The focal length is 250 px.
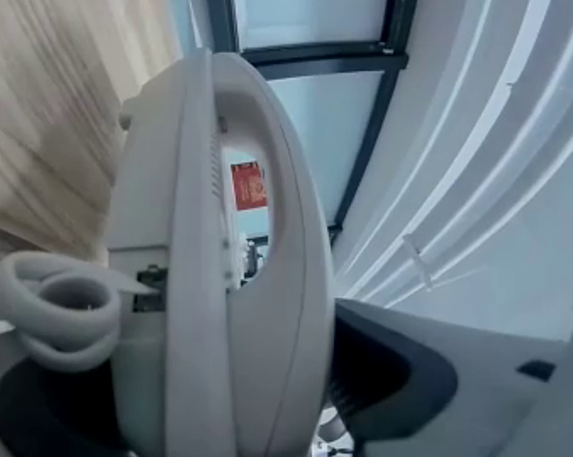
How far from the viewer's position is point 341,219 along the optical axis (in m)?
2.161

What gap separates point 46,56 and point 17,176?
80 mm

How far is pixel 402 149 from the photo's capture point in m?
1.316

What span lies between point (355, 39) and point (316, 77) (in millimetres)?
264

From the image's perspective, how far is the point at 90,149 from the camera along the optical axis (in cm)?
15.4

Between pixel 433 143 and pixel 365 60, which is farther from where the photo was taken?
pixel 433 143

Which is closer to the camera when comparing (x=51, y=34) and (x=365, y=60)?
(x=51, y=34)

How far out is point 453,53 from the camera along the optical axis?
0.851 metres

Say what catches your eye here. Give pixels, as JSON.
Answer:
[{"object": "telephone", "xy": [219, 290]}]

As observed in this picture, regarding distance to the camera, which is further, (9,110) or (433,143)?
(433,143)

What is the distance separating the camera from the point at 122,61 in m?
0.202

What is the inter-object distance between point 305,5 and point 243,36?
30.6 cm

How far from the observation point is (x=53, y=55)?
0.305 ft

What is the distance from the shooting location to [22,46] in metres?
0.067

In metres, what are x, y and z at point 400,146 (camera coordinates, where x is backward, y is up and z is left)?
(-1.322, 0.420, -0.631)

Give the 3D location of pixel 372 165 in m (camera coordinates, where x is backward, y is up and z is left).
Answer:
(-1.613, 0.391, -0.558)

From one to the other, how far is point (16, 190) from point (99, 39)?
0.167 m

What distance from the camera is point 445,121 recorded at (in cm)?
119.9
